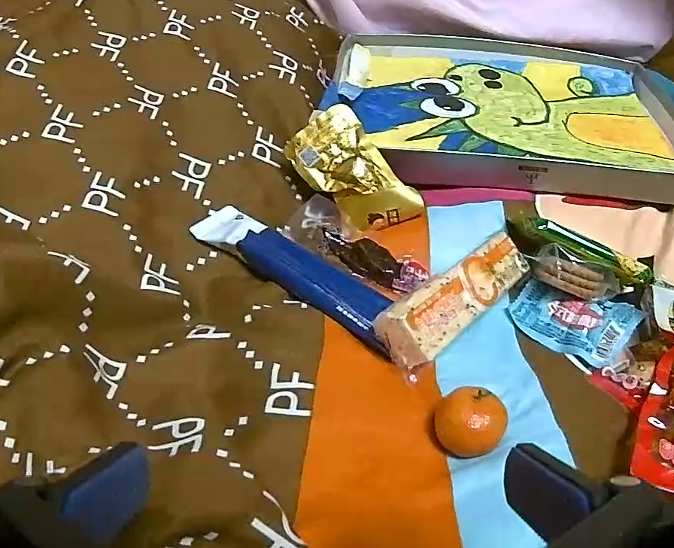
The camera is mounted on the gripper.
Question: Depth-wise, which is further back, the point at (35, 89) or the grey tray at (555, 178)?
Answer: The grey tray at (555, 178).

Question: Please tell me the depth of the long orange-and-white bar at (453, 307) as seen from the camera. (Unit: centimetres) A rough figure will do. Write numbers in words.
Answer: Thirty-three centimetres.

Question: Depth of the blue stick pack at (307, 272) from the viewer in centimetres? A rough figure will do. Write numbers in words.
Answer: Thirty-six centimetres.

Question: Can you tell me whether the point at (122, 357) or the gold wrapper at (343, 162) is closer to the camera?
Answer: The point at (122, 357).

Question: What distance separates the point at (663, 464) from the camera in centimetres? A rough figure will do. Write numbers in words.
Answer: Twenty-four centimetres.

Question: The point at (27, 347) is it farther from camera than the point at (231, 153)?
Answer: Nope.

